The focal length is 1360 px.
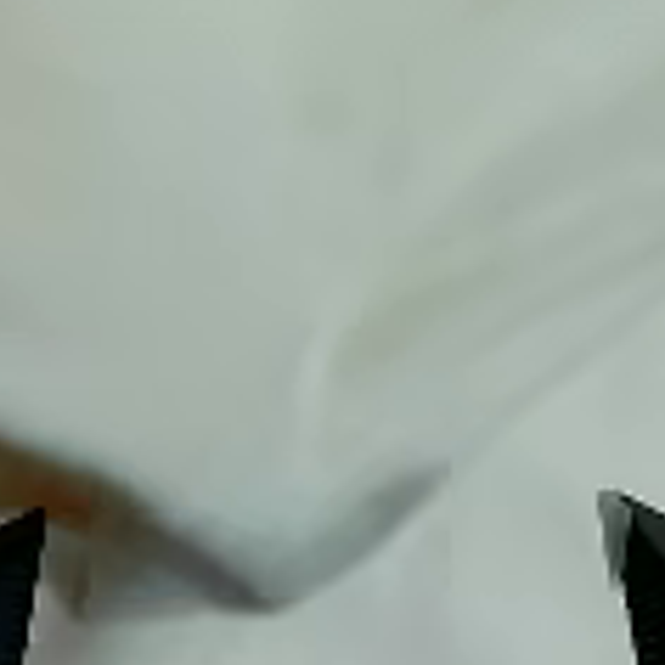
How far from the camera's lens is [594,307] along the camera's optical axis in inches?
9.87

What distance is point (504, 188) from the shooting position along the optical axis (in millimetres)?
227

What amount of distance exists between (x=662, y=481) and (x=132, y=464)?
0.403ft

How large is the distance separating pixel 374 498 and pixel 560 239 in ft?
0.186

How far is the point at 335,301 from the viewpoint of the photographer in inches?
8.66

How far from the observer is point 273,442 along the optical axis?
0.743ft

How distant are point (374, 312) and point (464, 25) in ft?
0.160

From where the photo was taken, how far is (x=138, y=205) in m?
0.194

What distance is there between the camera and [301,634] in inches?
9.84

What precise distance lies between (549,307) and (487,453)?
0.030m

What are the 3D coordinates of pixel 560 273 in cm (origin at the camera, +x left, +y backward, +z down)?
(-4.1, -24.3, -1.1)

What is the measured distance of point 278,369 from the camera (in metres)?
0.220

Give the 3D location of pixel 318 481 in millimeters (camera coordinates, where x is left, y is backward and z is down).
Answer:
(2, -235, 26)

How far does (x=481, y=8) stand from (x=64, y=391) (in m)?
0.086

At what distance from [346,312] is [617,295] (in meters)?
0.059

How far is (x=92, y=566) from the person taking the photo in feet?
0.714

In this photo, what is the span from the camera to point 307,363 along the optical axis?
223 mm

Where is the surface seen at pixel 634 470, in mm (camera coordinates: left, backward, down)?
(-62, -277, 28)
